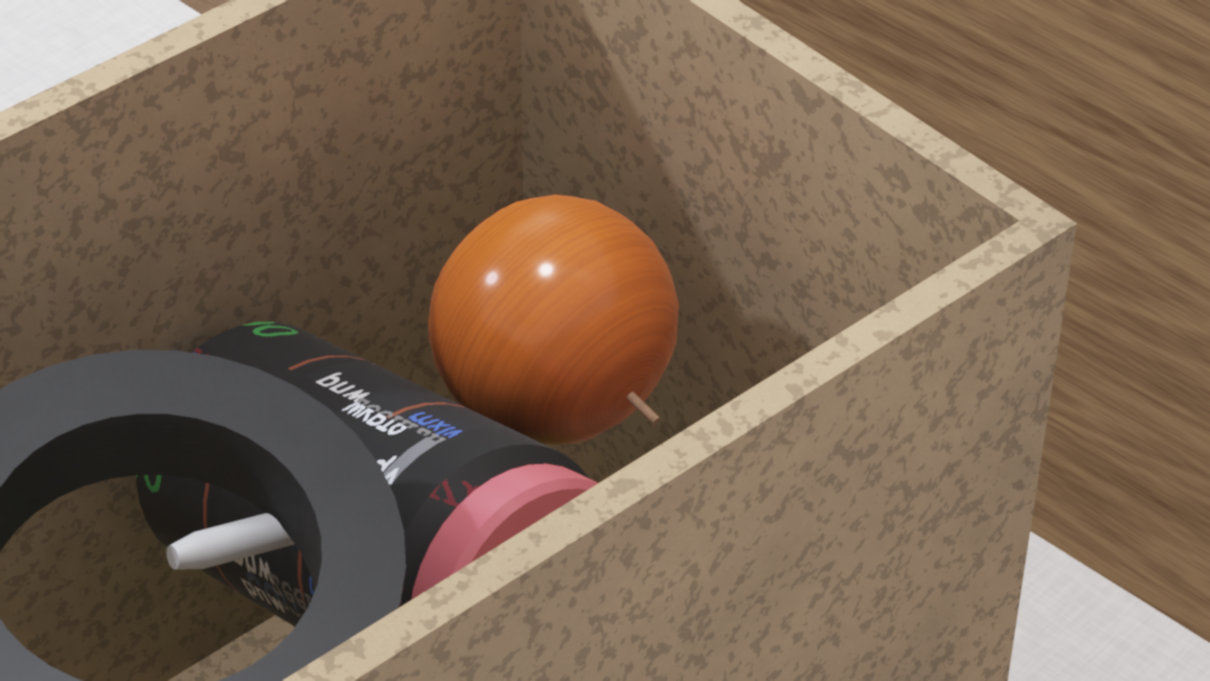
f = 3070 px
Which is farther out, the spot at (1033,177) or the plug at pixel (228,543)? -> the spot at (1033,177)
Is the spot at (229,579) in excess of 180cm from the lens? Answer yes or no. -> no
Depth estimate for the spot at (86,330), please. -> around 79.5cm
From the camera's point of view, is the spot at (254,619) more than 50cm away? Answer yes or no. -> yes
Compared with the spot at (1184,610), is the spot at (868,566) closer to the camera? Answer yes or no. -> yes
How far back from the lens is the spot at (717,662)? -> around 71.4cm
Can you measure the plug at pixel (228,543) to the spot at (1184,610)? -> around 75.2cm
